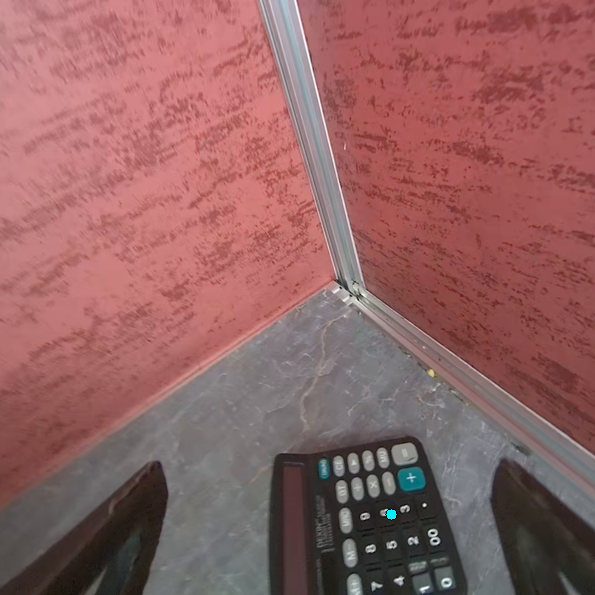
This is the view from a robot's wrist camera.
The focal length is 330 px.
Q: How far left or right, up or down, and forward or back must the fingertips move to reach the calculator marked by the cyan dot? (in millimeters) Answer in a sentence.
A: Seen from the gripper's frame, the fingertips reach the calculator marked by the cyan dot by moving 55mm right, 192mm down and 110mm forward.
